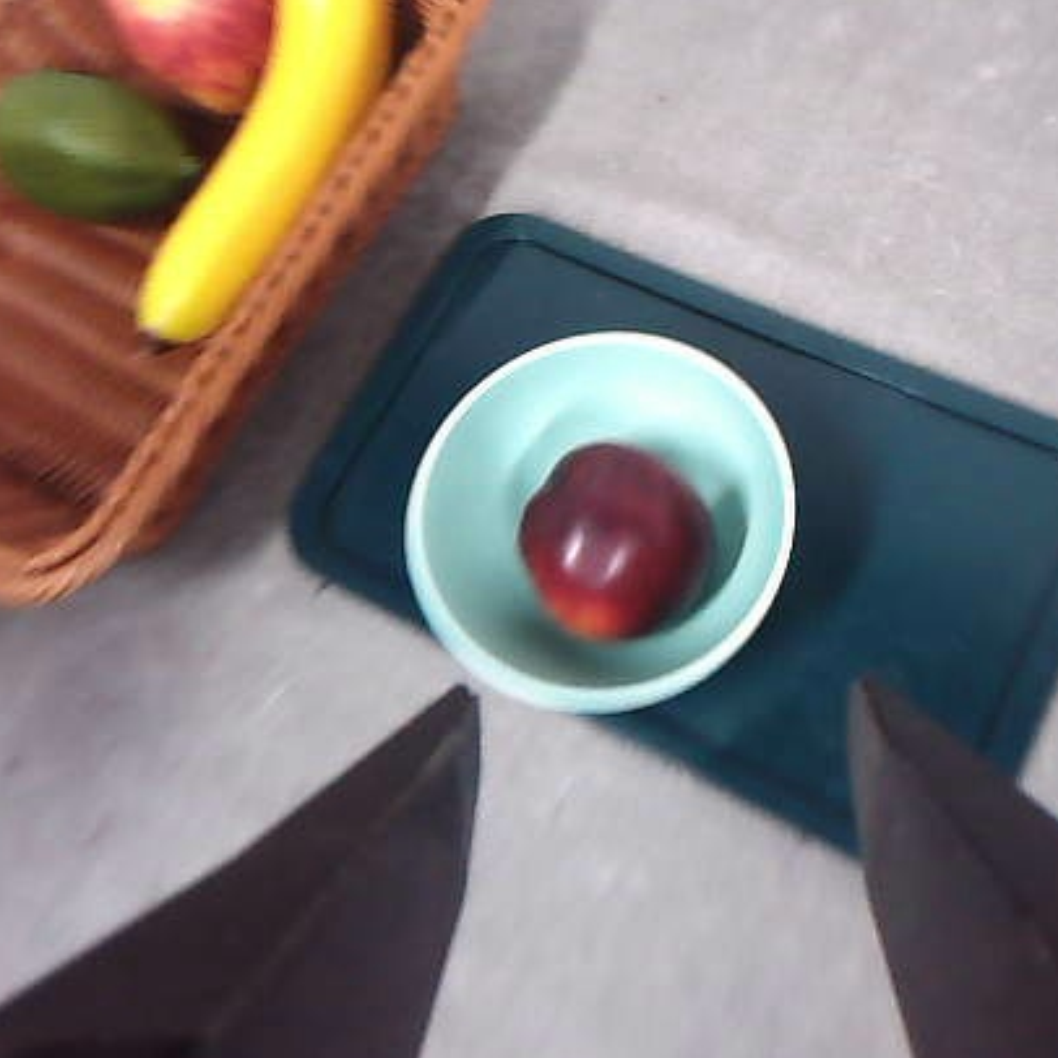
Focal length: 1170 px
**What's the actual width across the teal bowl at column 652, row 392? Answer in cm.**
About 12 cm

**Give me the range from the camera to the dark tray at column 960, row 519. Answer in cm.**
About 40 cm

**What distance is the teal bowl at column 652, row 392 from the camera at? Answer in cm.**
About 40 cm

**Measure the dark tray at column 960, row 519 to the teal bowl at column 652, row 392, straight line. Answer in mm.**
About 114 mm

